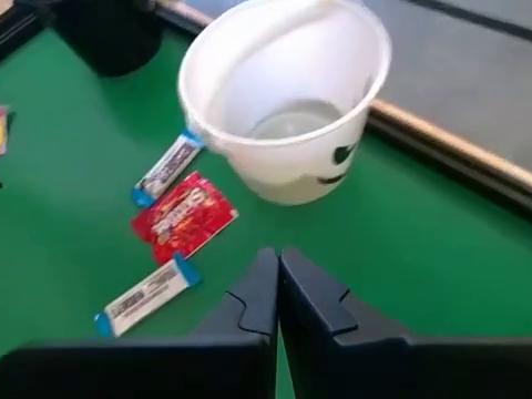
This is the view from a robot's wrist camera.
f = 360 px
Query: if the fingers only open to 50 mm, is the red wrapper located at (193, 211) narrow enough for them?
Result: no
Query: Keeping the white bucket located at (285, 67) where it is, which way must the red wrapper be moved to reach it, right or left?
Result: right
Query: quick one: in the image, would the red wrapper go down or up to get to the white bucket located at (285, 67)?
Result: up
